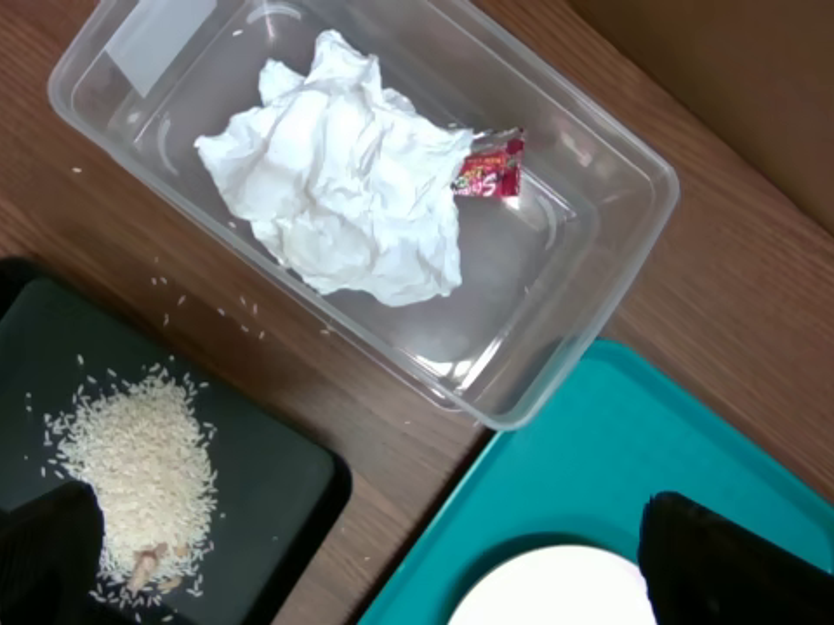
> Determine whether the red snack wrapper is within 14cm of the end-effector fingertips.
no
